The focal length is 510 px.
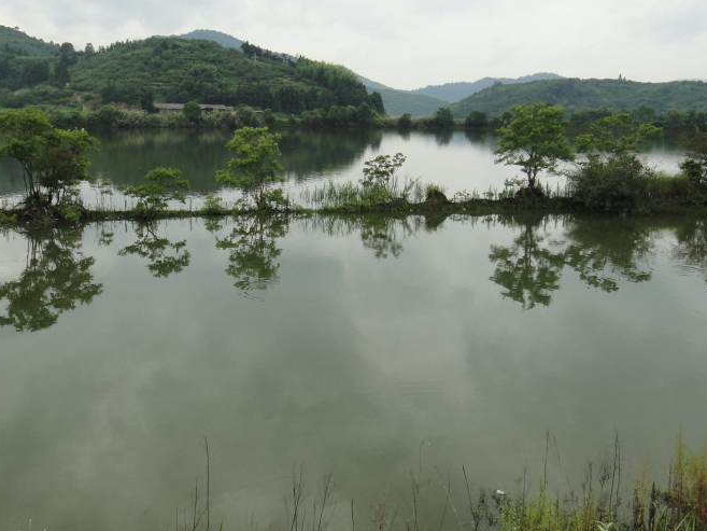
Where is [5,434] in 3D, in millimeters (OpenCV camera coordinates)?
(-4035, 1954, 5586)

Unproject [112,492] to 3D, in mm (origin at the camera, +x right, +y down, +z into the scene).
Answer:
(-2407, 2245, 4942)

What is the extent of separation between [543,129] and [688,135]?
831 cm

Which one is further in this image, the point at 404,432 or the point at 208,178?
the point at 208,178

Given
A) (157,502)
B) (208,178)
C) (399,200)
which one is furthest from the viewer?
(208,178)

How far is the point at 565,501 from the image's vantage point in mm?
4954

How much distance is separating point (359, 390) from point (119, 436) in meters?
3.07

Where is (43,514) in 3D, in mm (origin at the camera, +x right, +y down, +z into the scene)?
(-2907, 2317, 4595)

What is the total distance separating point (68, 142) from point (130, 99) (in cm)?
6461

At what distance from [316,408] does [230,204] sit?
1290 centimetres

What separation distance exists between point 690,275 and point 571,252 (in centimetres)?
266

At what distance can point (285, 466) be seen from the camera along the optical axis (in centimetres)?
551

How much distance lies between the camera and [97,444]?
558cm

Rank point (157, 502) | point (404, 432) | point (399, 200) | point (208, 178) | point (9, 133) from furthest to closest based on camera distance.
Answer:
point (208, 178) > point (399, 200) > point (9, 133) > point (404, 432) > point (157, 502)

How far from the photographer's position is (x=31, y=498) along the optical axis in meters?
4.77

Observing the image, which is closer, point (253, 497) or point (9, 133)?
point (253, 497)

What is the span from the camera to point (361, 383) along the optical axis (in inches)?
283

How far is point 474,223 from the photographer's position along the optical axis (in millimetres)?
17746

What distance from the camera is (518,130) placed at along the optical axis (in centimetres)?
1938

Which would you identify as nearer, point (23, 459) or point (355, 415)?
point (23, 459)

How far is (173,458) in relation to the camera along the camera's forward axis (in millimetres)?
5487

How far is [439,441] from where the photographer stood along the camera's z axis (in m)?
6.13

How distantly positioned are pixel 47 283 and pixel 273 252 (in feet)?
17.7
